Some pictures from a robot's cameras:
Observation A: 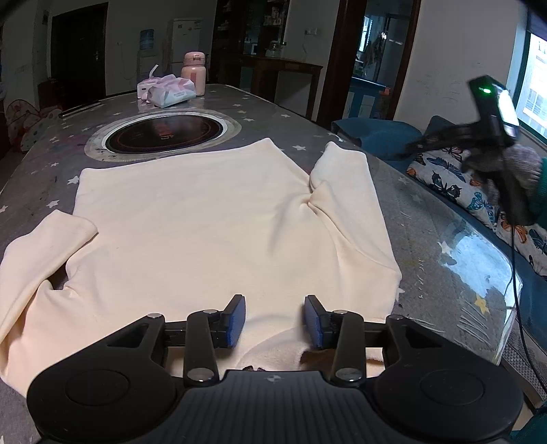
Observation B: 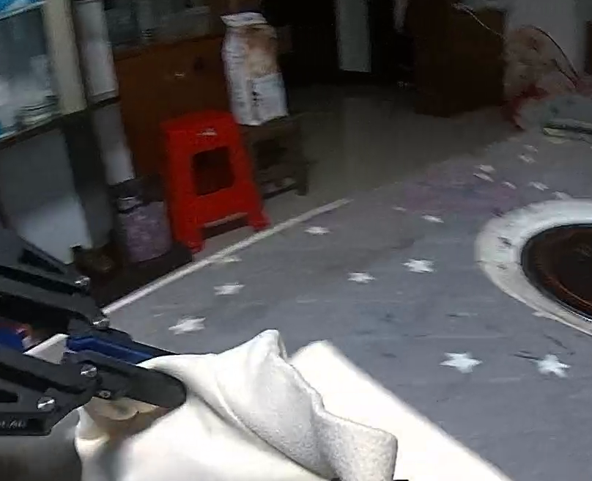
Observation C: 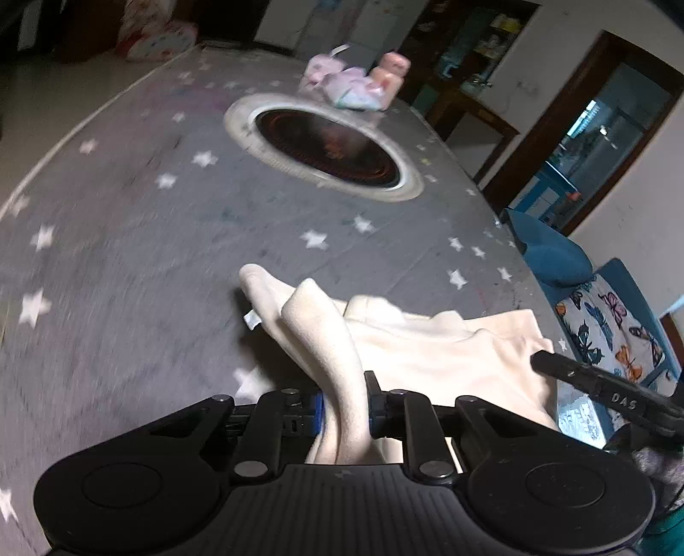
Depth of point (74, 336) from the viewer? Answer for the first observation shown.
Somewhere near 0.12 m.

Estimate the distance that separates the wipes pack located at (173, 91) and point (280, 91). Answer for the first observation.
2.69 m or so.

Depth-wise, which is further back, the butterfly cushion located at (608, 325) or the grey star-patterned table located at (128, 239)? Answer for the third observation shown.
The butterfly cushion, it's more distant.

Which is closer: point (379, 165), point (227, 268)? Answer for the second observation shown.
Looks like point (227, 268).

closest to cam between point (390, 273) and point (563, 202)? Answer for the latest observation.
It looks like point (390, 273) is nearer.

